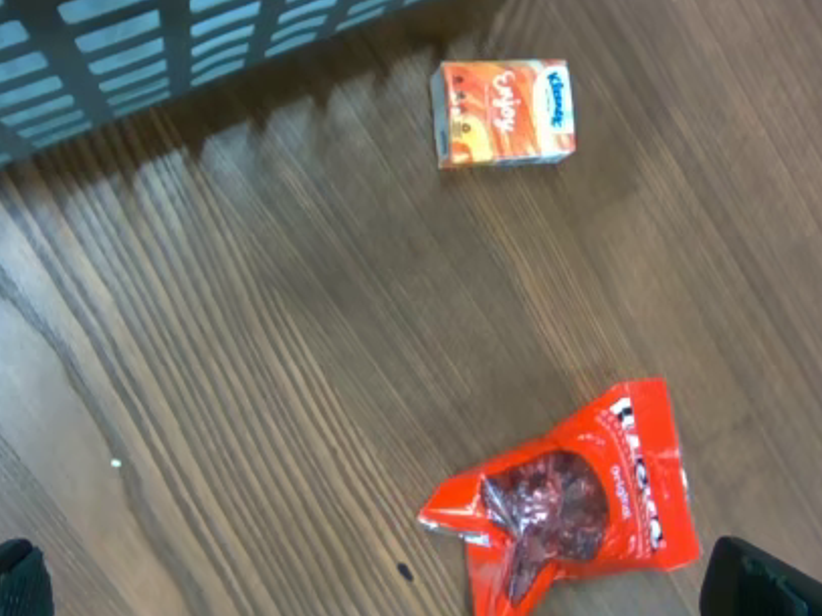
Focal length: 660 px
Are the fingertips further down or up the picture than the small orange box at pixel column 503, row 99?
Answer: down
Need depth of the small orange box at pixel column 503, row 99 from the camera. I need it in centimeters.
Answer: 34.6 centimeters
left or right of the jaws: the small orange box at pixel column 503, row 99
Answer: right
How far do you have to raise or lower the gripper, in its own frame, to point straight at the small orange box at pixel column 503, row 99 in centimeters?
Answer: 3.5 centimeters up
